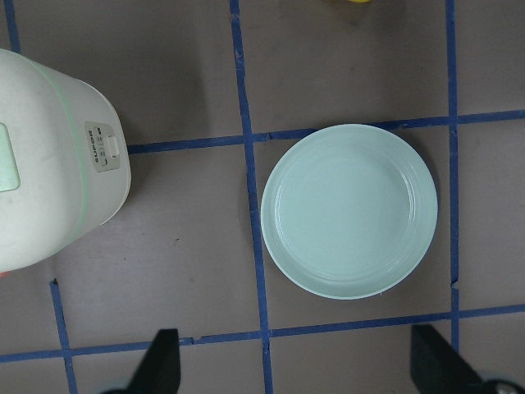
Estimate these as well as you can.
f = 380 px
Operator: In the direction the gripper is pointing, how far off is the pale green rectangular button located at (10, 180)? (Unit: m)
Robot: Looks like 0.102 m.
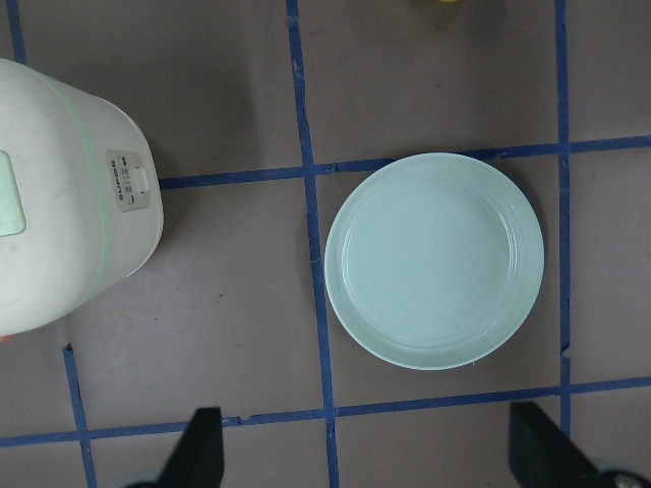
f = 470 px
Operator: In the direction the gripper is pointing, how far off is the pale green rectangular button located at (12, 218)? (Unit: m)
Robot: Looks like 0.102 m.
